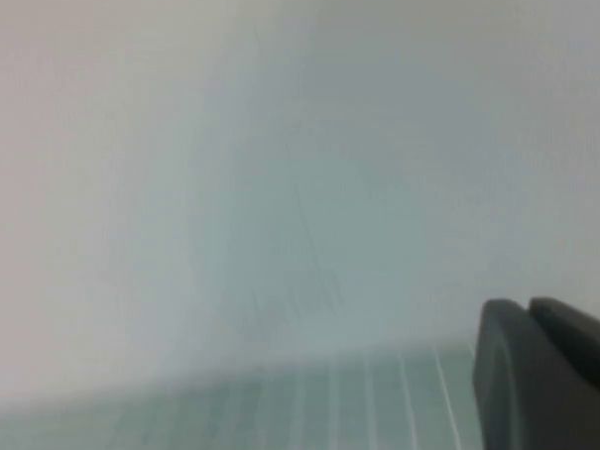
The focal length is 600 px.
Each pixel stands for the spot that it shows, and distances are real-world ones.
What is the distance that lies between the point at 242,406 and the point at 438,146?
0.312 m

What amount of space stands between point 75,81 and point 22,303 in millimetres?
234

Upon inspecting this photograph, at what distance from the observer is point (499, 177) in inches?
18.27

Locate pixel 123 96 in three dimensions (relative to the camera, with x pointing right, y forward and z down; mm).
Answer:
(-137, 472, -100)

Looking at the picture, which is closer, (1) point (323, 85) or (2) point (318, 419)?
(1) point (323, 85)

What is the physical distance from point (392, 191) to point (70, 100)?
10.40 inches

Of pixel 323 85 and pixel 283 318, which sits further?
pixel 283 318

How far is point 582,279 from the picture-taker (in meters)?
0.494

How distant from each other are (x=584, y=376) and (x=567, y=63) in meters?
0.386

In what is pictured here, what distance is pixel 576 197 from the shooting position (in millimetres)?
465

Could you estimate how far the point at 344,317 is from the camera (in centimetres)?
53.9

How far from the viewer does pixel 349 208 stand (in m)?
0.488

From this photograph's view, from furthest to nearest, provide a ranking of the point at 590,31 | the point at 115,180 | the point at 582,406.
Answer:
the point at 115,180 → the point at 590,31 → the point at 582,406

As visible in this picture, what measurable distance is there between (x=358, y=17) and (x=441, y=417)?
12.92 inches

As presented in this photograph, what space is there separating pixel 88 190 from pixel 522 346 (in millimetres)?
473

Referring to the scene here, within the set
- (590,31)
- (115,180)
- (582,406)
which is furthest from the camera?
(115,180)

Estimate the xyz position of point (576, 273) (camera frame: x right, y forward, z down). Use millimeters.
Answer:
(224, 493, 39)

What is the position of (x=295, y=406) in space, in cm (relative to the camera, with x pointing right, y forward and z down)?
(-0.5, 56.3, 17.1)

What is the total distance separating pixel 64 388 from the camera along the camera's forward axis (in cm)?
62.8

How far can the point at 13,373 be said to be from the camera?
62.7 centimetres

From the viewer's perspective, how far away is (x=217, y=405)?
594mm

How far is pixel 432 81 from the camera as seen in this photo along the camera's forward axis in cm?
43.8
